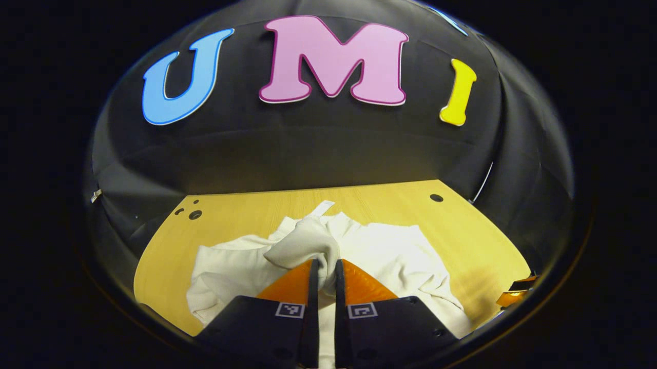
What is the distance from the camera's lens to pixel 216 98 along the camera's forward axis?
11.01 inches

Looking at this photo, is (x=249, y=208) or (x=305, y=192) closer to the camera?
(x=249, y=208)

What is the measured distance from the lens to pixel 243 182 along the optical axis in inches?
19.33

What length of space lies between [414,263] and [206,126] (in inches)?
23.60

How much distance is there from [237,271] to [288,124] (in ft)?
1.318

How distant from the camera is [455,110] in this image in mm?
379

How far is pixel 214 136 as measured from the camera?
0.352 m

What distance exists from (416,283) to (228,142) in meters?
0.552

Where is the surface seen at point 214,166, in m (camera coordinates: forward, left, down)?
(0.422, 0.352, -0.076)

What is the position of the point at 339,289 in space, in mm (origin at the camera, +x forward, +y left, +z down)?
(85, -7, 72)

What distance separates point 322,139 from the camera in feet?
1.400

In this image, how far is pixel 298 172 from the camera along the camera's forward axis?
1.639ft

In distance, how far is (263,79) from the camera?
0.282m

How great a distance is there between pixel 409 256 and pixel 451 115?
1.750ft

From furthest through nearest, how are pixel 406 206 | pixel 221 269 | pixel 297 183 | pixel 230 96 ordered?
pixel 297 183
pixel 406 206
pixel 230 96
pixel 221 269

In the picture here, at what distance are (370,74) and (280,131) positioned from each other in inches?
11.44

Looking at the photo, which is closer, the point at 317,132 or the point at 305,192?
the point at 317,132

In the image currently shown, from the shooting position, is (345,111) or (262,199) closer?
(345,111)

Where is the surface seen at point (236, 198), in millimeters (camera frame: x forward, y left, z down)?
(506, 316, 40)

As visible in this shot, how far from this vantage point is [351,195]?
0.527 meters

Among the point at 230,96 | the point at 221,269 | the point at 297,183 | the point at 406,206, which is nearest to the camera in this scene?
the point at 221,269

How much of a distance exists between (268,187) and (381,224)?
0.375 m

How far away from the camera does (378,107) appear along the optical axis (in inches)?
14.84
